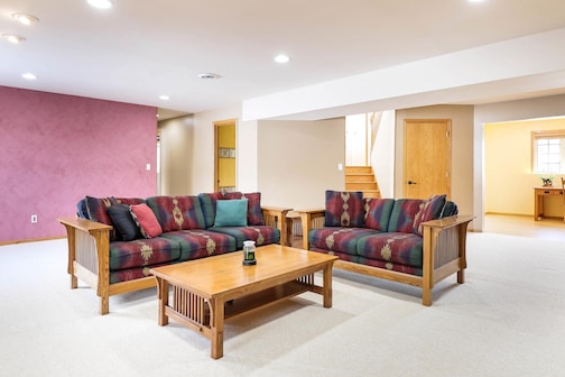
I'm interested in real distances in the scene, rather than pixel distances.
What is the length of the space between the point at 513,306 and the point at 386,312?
1090 millimetres

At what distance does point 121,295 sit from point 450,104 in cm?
642

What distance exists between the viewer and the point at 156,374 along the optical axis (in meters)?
2.03

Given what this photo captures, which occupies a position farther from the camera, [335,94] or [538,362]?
[335,94]

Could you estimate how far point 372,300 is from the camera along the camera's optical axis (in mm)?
3239

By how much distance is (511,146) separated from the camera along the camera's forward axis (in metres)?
9.41

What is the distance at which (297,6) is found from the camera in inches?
108

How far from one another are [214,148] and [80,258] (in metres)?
4.03

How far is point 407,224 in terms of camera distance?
152 inches

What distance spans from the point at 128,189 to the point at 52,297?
12.0 feet

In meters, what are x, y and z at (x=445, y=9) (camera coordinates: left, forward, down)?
(-1.24, 2.83, -1.37)

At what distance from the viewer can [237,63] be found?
414 cm

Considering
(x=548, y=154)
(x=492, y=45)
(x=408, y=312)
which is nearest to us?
(x=408, y=312)

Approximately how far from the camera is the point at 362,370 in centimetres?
210

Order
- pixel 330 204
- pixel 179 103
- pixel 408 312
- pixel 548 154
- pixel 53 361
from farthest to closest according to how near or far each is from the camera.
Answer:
pixel 548 154
pixel 179 103
pixel 330 204
pixel 408 312
pixel 53 361

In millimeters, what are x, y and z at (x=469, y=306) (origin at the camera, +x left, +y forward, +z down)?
(-1535, 3117, 972)

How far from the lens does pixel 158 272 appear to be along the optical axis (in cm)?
265

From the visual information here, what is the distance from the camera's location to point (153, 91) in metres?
5.60

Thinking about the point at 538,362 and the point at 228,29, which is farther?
the point at 228,29

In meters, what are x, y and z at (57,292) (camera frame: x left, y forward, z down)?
(2.05, 3.33, 0.94)

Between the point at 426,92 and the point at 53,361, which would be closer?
the point at 53,361

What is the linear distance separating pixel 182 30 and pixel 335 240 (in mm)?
2455

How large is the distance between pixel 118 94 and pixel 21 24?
9.36ft
